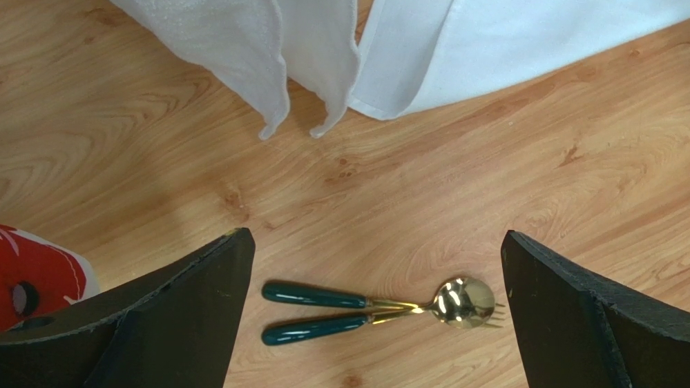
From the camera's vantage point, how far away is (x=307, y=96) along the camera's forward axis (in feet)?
1.206

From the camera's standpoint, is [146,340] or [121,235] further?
[121,235]

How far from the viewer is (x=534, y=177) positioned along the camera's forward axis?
0.370 m

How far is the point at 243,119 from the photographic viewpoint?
14.41 inches

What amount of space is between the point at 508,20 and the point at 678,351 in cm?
36.9

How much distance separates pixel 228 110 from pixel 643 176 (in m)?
0.358

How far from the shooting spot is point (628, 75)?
1.227 ft

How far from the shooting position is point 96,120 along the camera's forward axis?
1.193 feet

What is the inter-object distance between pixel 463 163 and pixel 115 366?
0.328m

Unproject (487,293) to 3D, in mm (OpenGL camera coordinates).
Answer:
(119, -83, -367)

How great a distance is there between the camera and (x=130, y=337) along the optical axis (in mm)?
80

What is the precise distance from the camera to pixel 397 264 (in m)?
0.367

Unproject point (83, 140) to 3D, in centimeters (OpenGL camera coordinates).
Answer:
(-20.3, 4.2, -36.3)

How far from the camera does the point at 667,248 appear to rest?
37.2 cm

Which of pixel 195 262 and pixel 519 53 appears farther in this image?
pixel 519 53

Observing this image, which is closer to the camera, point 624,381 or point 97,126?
point 624,381

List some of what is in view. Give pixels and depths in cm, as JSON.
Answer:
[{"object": "utensils", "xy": [320, 327], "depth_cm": 35.6}]

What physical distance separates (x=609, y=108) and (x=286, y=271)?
1.015 feet
